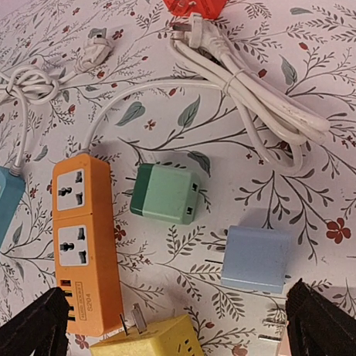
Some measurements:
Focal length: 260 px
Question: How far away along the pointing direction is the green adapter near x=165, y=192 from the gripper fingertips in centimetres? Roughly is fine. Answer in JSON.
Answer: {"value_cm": 10}

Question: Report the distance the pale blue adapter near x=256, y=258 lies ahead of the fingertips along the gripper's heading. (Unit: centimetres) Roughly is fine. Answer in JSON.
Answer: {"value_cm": 5}

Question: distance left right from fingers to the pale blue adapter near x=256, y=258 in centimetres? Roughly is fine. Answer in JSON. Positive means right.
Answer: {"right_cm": 5}

